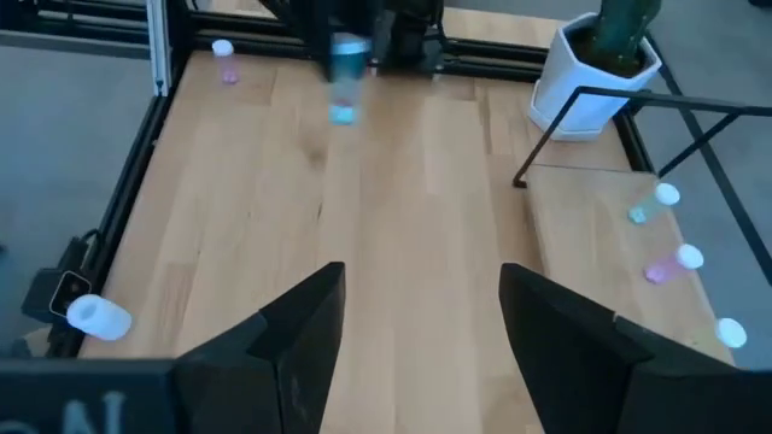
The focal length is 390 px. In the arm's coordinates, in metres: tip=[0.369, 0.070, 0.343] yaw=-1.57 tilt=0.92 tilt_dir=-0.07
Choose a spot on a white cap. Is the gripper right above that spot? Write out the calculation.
White cap: at (730, 332)
Where the gripper would land: (364, 407)
Gap right in the picture ≈ 0.355 m
Gap up in the picture ≈ 0.061 m
Picture right, in the arm's axes = (cos(yaw), sin(yaw)) = (cos(-1.57), sin(-1.57)) = (0.001, -1.000)
Picture up, in the arm's axes = (-sin(yaw), cos(yaw)) = (1.000, 0.001)
Move = gap right × picture right + gap up × picture up = 0.355 × (0.001, -1.000) + 0.061 × (1.000, 0.001) = (0.061, -0.355) m
Goal = tip + move = (0.369, 0.070) + (0.061, -0.355) = (0.430, -0.285) m
Distance to move = √(0.061² + (-0.355)²) = 0.360 m
Lined up (within 0.02 m)? 0.360 ≥ 0.02, so no
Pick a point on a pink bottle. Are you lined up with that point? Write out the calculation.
Pink bottle: at (684, 259)
Where the gripper would land: (364, 407)
Gap right in the picture ≈ 0.338 m
Gap up in the picture ≈ 0.138 m
Picture right, in the arm's axes = (cos(yaw), sin(yaw)) = (cos(-1.57), sin(-1.57)) = (0.001, -1.000)
Picture up, in the arm's axes = (-sin(yaw), cos(yaw)) = (1.000, 0.001)
Move = gap right × picture right + gap up × picture up = 0.338 × (0.001, -1.000) + 0.138 × (1.000, 0.001) = (0.138, -0.338) m
Goal = tip + move = (0.369, 0.070) + (0.138, -0.338) = (0.507, -0.268) m
Distance to move = √(0.138² + (-0.338)²) = 0.365 m
Lined up (within 0.02 m)? 0.365 ≥ 0.02, so no
